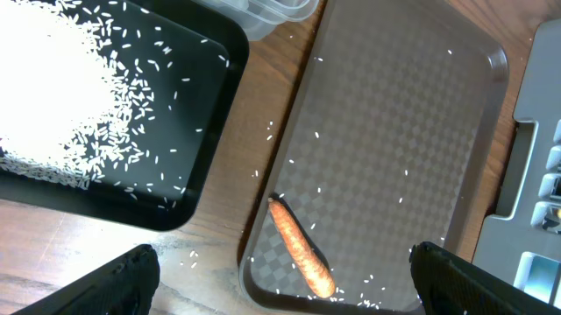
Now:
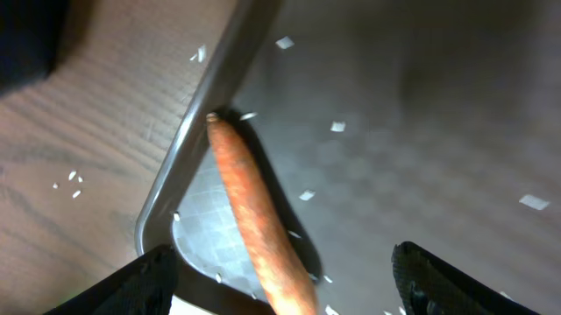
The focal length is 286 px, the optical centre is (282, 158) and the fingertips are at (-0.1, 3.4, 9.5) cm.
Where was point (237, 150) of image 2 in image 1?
[284, 212]
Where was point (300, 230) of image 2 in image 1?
[313, 245]
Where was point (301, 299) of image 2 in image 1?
[328, 276]
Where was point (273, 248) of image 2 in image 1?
[310, 253]
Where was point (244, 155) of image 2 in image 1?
[287, 213]
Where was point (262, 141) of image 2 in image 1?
[290, 205]
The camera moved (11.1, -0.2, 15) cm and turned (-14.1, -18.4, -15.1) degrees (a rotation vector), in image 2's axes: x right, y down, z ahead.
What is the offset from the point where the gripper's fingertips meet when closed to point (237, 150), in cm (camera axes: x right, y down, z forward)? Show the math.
Match in image 1: (284, 212)
Lens distortion: small
Corrected for the turn = (284, 212) rotated by (14.1, 18.4, 15.1) degrees = (372, 153)
Disparity in x = 372 - 237 = 135 px
Pixels from centre = 372 - 282 = 90 px
Depth = (focal length * move right - pixels from centre * move ahead) / disparity = (286 * 11.1 - 90 * 15) / 135 = (3174.6 - 1350) / 135 = 1824.6 / 135 = 13.5 cm
Right of the camera = (x - centre x) * depth / focal length = (237 - 282) * 13.5 / 286 = -2.1 cm
Down from the camera = (y - centre y) * depth / focal length = (150 - 158) * 13.5 / 286 = -0.4 cm
Offset = (right, down, depth) - fingertips = (-2.1, -0.4, 13.5) - (-0.1, 3.4, 9.5) = (-2.0, -3.8, 4.0) cm
Between the fingers? no
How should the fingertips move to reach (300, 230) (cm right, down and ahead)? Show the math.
Match in image 1: (313, 245)
Lens distortion: small
Corrected for the turn = (313, 245) rotated by (14.1, 18.4, 15.1) degrees = (392, 194)
Disparity in x = 392 - 300 = 92 px
Pixels from centre = 392 - 282 = 110 px
Depth = (focal length * move right - pixels from centre * move ahead) / disparity = (286 * 11.1 - 110 * 15) / 92 = (3174.6 - 1650) / 92 = 1524.6 / 92 = 16.6 cm
Right of the camera = (x - centre x) * depth / focal length = (300 - 282) * 16.6 / 286 = 1.0 cm
Down from the camera = (y - centre y) * depth / focal length = (230 - 158) * 16.6 / 286 = 4.2 cm
Offset = (right, down, depth) - fingertips = (1.0, 4.2, 16.6) - (-0.1, 3.4, 9.5) = (1.1, 0.8, 7.1) cm
Between the fingers? no
